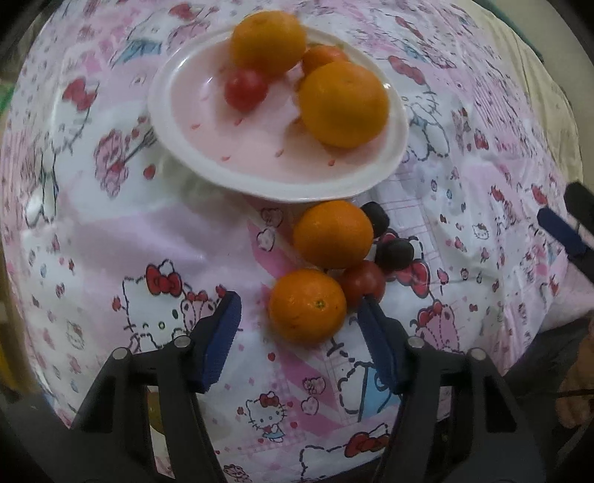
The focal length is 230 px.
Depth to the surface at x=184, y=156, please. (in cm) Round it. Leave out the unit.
11

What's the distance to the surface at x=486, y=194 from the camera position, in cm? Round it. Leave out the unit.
18

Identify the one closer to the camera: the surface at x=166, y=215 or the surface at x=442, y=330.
surface at x=166, y=215

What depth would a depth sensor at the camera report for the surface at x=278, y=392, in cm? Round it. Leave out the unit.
12

